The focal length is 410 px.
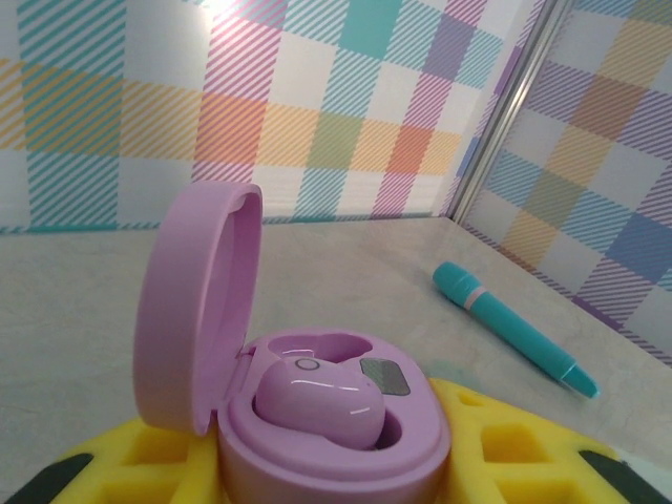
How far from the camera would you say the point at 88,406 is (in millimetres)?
291

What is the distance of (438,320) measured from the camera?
0.522m

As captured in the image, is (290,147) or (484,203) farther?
(484,203)

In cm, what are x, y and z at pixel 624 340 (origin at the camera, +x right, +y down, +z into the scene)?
(45.2, 13.4, 62.7)

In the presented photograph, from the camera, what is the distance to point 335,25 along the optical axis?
1.769 ft

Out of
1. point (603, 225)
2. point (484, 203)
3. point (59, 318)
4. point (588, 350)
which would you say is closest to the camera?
point (59, 318)

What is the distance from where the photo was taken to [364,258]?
60.8 cm

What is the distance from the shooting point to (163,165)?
0.509 meters

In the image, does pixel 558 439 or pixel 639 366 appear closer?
pixel 558 439

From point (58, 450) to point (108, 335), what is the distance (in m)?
0.107

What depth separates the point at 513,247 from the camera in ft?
2.787

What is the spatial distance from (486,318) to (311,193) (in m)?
0.326

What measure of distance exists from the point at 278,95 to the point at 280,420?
21.38 inches

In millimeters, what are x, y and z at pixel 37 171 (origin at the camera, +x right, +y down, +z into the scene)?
(-313, -87, 436)

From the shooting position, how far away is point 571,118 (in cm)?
74.6

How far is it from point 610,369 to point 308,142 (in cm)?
52.2

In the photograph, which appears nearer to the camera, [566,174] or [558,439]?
[558,439]

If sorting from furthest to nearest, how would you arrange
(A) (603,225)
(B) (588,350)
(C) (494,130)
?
(C) (494,130) → (A) (603,225) → (B) (588,350)

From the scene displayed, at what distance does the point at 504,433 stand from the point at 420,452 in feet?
0.060

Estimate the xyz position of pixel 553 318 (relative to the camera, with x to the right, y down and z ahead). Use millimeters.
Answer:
(339, 99, 620)

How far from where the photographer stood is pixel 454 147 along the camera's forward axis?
2.697 ft

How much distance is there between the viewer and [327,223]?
67.8cm

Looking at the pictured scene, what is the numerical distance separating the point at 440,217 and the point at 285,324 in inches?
21.17
